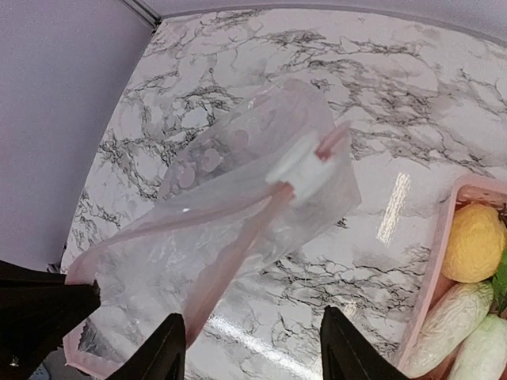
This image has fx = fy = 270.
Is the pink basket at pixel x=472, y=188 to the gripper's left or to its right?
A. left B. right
B
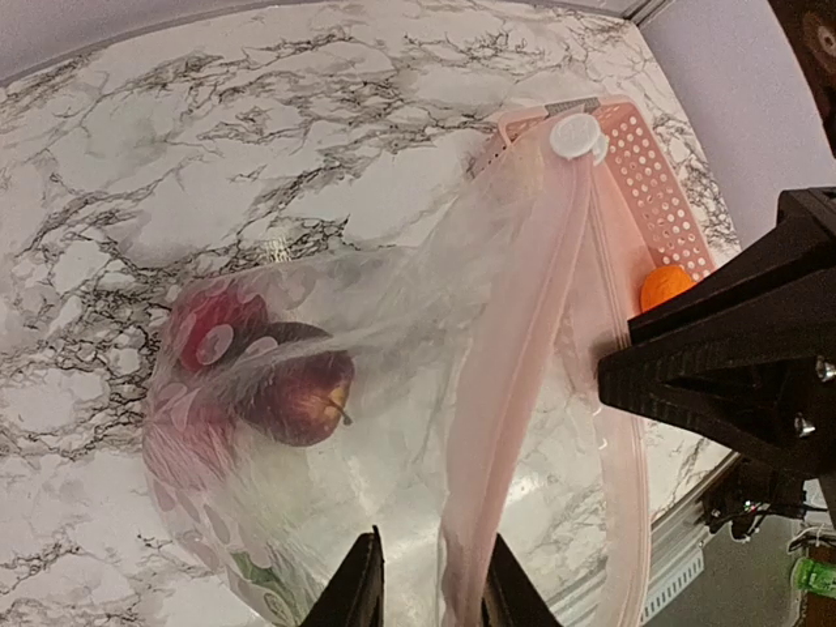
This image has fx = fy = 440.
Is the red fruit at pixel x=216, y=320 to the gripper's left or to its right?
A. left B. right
A
